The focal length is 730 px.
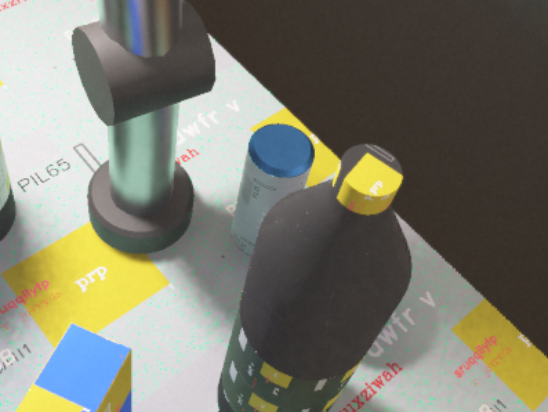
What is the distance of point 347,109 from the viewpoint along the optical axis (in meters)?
1.11

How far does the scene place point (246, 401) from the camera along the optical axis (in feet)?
1.68

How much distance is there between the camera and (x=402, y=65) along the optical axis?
970mm

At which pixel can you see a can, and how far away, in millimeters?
(269, 177), 561 millimeters

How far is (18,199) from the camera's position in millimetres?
660

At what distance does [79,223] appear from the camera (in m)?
0.66

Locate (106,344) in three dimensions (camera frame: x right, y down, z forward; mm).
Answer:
(-95, 78, 419)

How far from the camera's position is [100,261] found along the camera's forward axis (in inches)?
25.18

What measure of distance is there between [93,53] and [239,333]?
0.671ft

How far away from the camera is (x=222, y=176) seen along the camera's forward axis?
2.328ft

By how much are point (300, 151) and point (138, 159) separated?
125 mm

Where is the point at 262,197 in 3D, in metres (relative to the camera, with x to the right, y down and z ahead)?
(-0.009, -0.007, 0.584)

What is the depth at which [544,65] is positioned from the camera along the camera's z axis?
801 mm
